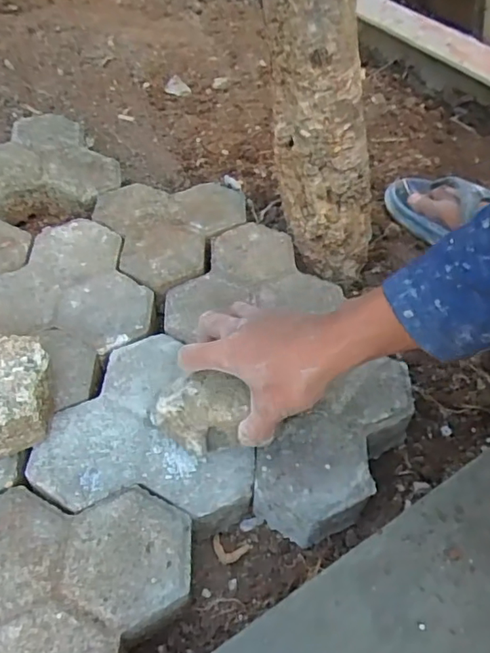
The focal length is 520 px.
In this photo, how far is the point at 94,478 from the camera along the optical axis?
1.412ft

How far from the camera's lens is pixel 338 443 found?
46.2 centimetres

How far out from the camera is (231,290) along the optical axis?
575 millimetres

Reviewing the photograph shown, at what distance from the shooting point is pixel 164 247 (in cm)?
61.1

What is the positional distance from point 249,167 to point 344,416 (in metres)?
0.491

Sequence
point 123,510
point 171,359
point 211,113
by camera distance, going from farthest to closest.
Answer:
point 211,113, point 171,359, point 123,510

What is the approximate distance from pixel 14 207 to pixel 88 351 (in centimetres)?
28.5

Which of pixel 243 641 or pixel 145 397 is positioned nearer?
pixel 243 641

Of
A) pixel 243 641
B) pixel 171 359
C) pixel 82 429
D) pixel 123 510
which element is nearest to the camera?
pixel 243 641

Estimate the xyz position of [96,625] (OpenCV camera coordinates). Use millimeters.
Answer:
(-104, 209, 355)

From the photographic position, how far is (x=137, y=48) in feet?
3.638

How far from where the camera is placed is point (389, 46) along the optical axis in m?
1.013

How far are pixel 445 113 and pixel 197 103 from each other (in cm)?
44.8

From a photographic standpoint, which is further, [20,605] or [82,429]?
[82,429]

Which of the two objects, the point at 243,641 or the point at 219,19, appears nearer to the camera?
the point at 243,641

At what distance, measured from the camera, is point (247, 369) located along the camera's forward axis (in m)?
0.377

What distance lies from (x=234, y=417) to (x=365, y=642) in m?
0.177

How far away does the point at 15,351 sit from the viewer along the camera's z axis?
0.433m

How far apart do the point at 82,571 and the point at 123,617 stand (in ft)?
0.151

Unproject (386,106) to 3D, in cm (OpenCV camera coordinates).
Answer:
(25.1, -39.2, 93.5)

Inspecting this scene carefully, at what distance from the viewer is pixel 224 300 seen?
0.568 metres

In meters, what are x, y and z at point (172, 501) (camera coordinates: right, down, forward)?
(-0.060, 0.145, 0.424)

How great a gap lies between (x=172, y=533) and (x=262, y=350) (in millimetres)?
163
